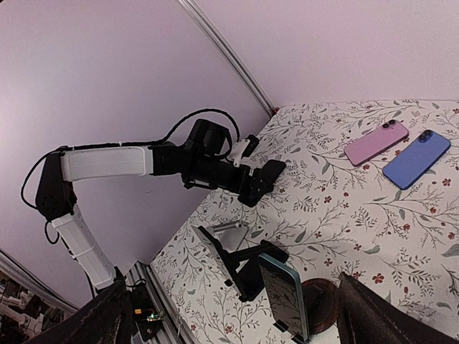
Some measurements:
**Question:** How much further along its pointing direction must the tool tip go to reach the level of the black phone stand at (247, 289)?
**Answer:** About 22.3 centimetres.

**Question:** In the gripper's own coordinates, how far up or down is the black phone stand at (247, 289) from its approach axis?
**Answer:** 29.4 centimetres down.

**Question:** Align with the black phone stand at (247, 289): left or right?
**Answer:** Right.

